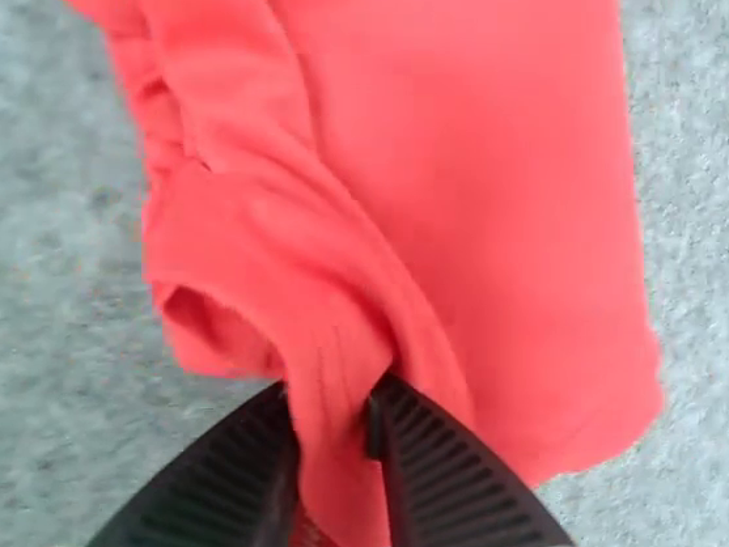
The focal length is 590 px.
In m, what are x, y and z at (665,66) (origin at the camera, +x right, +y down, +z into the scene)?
(0.117, -0.081, 0.233)

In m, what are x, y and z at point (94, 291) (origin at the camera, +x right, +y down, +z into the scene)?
(-0.069, 0.005, 0.153)

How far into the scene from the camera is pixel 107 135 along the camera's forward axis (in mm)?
141

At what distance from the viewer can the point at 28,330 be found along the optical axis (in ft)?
0.49

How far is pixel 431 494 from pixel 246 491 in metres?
0.03

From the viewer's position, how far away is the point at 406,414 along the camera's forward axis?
0.384 ft

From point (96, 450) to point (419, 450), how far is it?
0.353 feet

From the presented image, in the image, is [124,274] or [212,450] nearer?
[212,450]

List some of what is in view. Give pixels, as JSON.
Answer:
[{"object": "red shirt", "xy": [478, 141]}]

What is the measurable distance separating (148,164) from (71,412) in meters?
0.07

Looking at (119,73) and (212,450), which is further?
(119,73)

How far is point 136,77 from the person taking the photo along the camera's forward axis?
131 millimetres

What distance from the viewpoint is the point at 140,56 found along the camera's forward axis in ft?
0.42

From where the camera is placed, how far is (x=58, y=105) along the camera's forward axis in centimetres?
13.5

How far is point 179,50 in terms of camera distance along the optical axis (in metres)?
0.12

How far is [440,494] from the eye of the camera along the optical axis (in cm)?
9.2

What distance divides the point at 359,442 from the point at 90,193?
0.09 m

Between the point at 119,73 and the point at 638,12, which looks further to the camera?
the point at 638,12
